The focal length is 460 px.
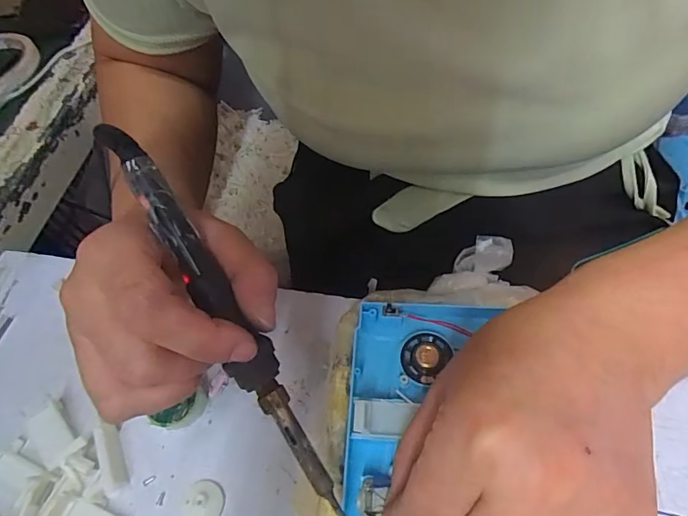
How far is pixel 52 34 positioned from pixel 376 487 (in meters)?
0.67

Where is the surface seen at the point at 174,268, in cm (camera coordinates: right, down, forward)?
(-7.4, 0.4, 20.3)

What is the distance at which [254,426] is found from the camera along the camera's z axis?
273mm

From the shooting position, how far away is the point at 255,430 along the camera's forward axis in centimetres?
27.2

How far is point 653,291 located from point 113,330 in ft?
0.70

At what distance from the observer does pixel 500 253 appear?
0.28 meters

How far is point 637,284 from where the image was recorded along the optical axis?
0.18 meters

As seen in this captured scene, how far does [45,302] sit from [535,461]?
1.112ft

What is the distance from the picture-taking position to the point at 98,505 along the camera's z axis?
259mm

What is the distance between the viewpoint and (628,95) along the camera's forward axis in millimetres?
229

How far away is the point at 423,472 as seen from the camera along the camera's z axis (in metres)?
0.16

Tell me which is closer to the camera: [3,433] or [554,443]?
[554,443]

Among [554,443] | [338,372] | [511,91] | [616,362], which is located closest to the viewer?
[554,443]

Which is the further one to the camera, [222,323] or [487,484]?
[222,323]

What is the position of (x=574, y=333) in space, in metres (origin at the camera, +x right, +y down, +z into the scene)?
(0.088, 0.029, 0.172)

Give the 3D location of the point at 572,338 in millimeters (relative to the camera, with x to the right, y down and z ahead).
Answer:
(87, 30, 170)

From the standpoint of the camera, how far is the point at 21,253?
0.35 m

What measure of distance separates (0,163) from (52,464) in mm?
261

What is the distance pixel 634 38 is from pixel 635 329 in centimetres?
13.2

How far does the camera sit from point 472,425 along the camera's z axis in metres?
0.15

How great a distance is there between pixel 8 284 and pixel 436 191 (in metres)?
0.33

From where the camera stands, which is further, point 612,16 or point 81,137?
point 81,137

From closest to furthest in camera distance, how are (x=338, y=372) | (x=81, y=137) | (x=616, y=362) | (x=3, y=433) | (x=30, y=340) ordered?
(x=616, y=362), (x=338, y=372), (x=3, y=433), (x=30, y=340), (x=81, y=137)
